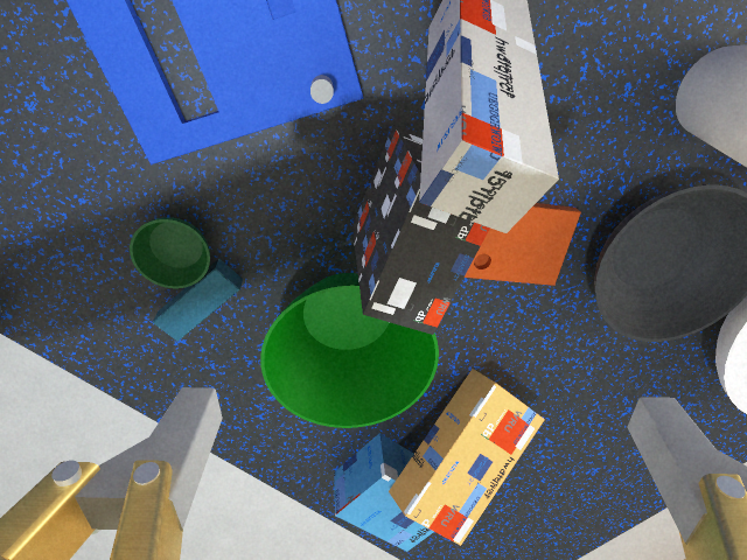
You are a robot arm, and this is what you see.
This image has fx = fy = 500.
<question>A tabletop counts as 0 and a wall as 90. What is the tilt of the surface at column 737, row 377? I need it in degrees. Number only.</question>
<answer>46</answer>
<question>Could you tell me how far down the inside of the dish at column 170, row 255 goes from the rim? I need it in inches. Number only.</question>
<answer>0.7</answer>
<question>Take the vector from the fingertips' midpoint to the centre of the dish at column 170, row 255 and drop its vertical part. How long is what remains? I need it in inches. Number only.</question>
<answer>6.2</answer>
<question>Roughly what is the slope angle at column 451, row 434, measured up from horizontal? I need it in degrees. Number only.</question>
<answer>89</answer>
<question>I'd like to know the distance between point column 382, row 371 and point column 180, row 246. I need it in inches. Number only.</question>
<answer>7.3</answer>
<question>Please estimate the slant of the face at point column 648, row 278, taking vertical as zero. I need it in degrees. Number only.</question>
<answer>89</answer>
